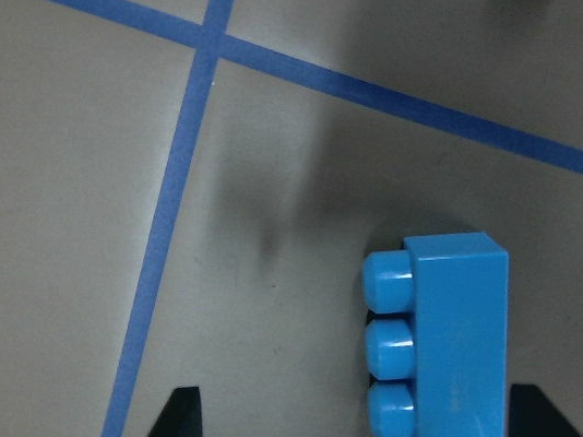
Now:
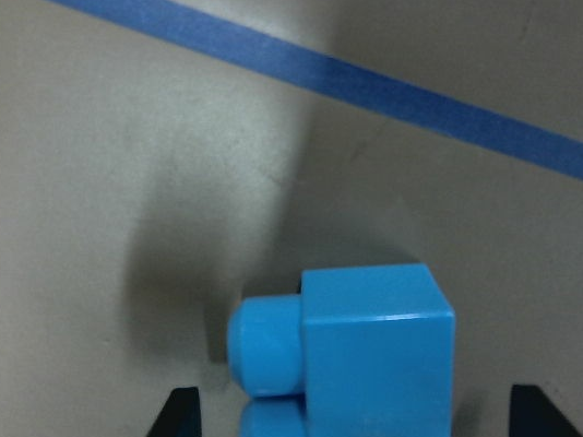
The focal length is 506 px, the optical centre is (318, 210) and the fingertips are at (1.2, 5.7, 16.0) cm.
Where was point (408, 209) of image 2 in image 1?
[473, 195]
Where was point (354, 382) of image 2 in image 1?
[446, 298]
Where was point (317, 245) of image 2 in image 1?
[412, 220]
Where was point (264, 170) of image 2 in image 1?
[379, 171]
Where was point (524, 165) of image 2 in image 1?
[547, 166]
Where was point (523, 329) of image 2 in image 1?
[552, 277]
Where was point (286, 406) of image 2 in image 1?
[398, 322]
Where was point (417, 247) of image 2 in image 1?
[479, 221]
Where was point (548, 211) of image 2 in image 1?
[564, 195]
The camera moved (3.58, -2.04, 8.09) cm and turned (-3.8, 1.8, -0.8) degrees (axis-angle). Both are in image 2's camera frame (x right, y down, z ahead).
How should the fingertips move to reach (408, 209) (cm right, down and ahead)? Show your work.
In image 1: (473, 195)
Lens distortion: small
Without the rotation = (473, 195) rotated by (3.8, -1.8, 0.8) degrees = (457, 164)
Disparity in x = 457 - 408 = 49 px
Pixels from centre = 457 - 318 = 139 px
Depth = (focal length · move right - pixels from centre · move ahead) / disparity = (506 · 3.58 - 139 · 8.09) / 49 = (1811.48 - 1124.51) / 49 = 686.97 / 49 = 14.0 cm
Right of the camera = (x - centre x) · depth / focal length = (408 - 318) · 14.0 / 506 = 2.5 cm
Down from the camera = (y - centre y) · depth / focal length = (209 - 210) · 14.0 / 506 = 0.0 cm
Offset = (right, down, depth) - fingertips = (2.5, 0.0, 14.0) - (1.2, 5.7, 16.0) = (1.3, -5.7, -2.0) cm
Would the fingertips close on that exact spot? no
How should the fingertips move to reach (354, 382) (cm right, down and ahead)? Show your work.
In image 1: (446, 298)
Lens distortion: small
Without the rotation = (446, 298) rotated by (3.8, -1.8, 0.8) degrees = (427, 265)
Disparity in y = 265 - 382 = -117 px
Pixels from centre = 265 - 210 = 55 px
Depth = (focal length · move down - pixels from centre · move ahead) / disparity = (506 · (-2.04) - 55 · 8.09) / (-117) = (-1032.24 - 444.95) / (-117) = -1477.19 / (-117) = 12.6 cm
Right of the camera = (x - centre x) · depth / focal length = (354 - 318) · 12.6 / 506 = 0.9 cm
Down from the camera = (y - centre y) · depth / focal length = (382 - 210) · 12.6 / 506 = 4.3 cm
Offset = (right, down, depth) - fingertips = (0.9, 4.3, 12.6) - (1.2, 5.7, 16.0) = (-0.3, -1.4, -3.4) cm
Would the fingertips close on that exact spot? no
